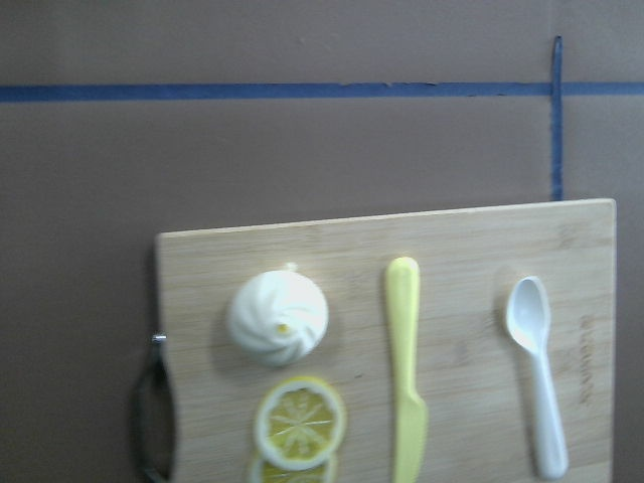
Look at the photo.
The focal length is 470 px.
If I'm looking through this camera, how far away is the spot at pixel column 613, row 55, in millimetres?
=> Roughly 360 millimetres from the viewpoint.
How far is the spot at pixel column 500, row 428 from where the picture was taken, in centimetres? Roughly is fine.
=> 35 centimetres.
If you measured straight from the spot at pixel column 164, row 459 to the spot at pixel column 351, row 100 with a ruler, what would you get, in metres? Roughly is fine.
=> It comes to 0.27 metres.
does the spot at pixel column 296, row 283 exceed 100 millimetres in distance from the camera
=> yes
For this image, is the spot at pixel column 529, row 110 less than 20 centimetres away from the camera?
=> no
